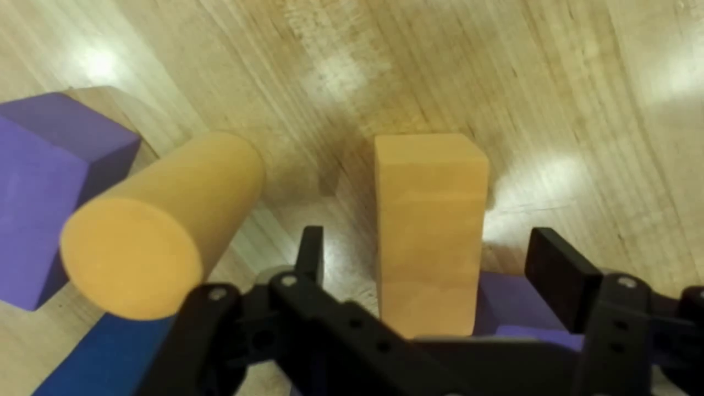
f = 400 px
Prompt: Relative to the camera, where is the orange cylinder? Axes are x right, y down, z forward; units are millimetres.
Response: -49, 9, 105

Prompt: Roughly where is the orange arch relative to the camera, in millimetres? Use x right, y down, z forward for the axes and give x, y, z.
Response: 29, 14, 146

